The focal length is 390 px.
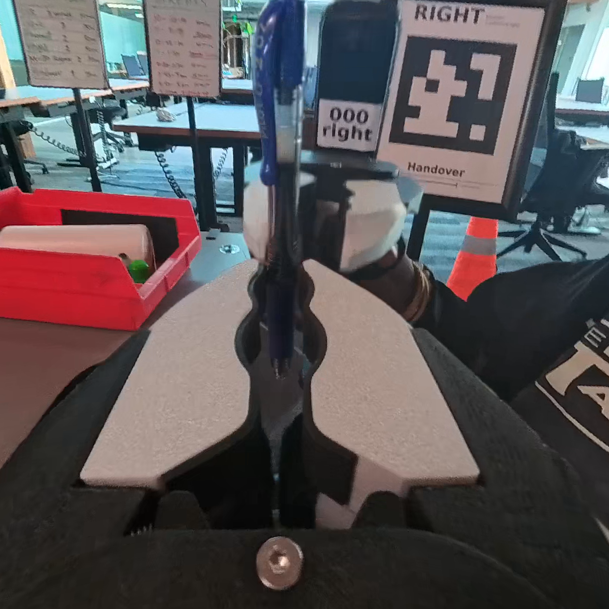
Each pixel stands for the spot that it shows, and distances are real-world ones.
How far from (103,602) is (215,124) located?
6.501ft

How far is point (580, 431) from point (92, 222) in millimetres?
636

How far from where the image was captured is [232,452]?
0.226ft

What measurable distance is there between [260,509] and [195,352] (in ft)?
0.78

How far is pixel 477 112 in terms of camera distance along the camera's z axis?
568 millimetres

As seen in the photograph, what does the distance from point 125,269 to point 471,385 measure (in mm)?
385

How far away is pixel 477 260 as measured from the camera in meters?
1.45

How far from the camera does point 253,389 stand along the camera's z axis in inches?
3.11

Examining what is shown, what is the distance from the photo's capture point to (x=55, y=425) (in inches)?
2.75

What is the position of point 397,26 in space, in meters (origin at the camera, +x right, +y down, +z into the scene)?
(0.050, -0.153, 0.212)

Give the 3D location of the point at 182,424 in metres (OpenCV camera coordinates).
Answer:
(-0.023, 0.022, 0.071)

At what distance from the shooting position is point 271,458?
0.32 metres

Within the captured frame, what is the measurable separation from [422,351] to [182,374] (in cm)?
5.3

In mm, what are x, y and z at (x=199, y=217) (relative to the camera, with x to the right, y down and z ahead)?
(-477, -394, 1721)

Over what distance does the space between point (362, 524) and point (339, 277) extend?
0.07 m

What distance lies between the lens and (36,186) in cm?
330.9

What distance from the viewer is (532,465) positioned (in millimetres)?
68

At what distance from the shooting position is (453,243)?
2713 mm
